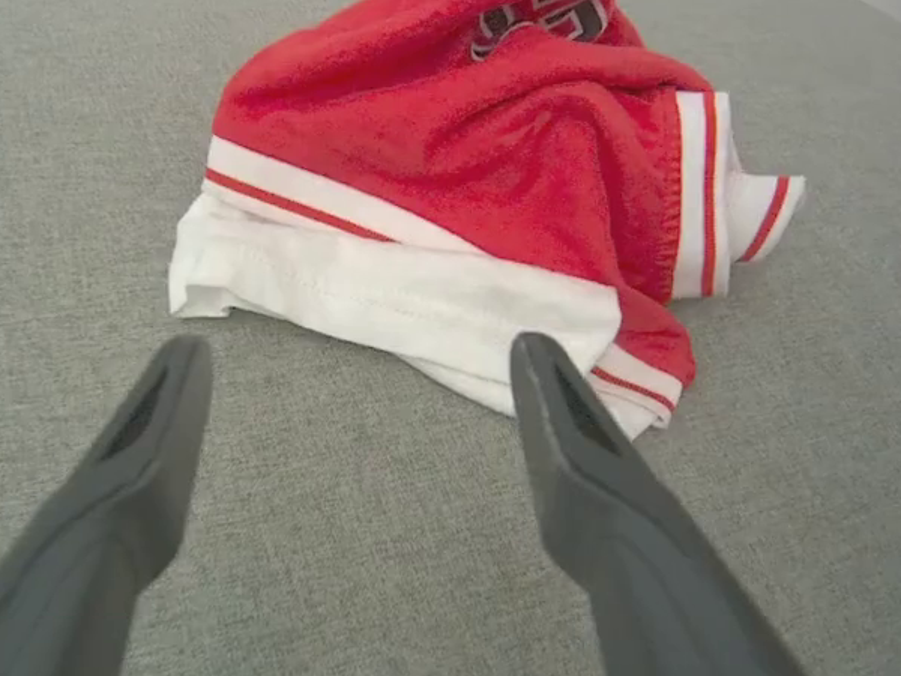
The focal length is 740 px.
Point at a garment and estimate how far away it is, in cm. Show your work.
Position in the image: (482, 187)
Opposite edges: (234, 76), (778, 238)
Apparent span = sqrt((778 - 234)**2 + (238 - 76)**2) = 568 px
True span ~ 18.2 cm
Depth = focal length * true span / apparent span = 740 * 18.2 / 568 = 23.7 cm
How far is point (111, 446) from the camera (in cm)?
8.6
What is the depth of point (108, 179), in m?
0.256
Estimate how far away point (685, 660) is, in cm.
6.2
